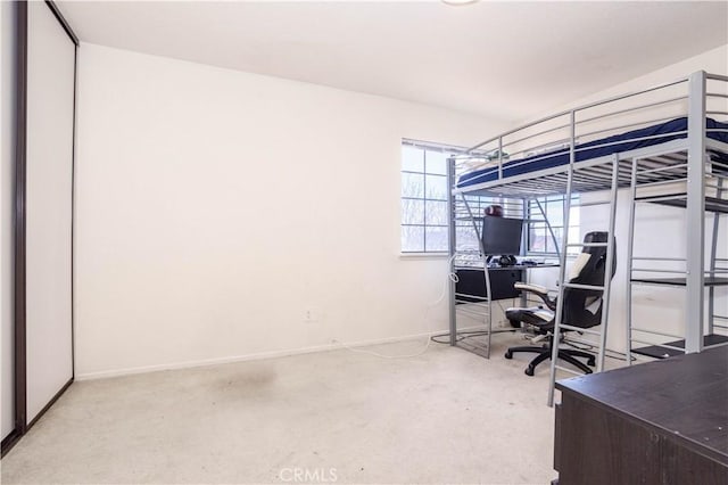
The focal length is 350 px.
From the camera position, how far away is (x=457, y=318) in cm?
382

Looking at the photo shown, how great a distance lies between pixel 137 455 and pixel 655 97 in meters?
4.25

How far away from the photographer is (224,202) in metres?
2.91

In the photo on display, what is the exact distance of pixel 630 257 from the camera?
6.46ft

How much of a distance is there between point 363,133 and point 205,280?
6.36ft

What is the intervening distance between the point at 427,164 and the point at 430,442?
2.78 metres

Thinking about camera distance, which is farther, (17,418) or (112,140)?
(112,140)

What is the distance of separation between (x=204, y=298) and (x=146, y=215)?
2.52 ft

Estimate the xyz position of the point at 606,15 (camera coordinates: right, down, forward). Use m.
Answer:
(1.50, -1.40, 2.19)

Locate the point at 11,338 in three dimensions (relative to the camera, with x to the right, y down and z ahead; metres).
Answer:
(-1.71, 0.47, 1.72)

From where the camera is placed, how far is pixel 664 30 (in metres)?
2.34

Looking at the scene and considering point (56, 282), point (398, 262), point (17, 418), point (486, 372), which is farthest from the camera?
point (398, 262)

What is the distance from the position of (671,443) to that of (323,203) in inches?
116

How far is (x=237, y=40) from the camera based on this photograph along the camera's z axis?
2.51 meters

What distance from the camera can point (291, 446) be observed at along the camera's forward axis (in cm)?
171

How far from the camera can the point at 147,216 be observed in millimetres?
2688

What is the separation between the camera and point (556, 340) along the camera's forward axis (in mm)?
2240

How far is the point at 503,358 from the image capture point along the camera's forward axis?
3.04 metres

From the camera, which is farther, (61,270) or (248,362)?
(248,362)

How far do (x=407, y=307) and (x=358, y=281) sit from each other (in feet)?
1.99

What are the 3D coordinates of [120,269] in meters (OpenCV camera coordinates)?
(-1.80, 0.20, 2.62)

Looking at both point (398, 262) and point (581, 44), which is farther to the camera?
point (398, 262)

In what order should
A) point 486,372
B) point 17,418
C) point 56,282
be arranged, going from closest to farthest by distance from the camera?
1. point 17,418
2. point 56,282
3. point 486,372
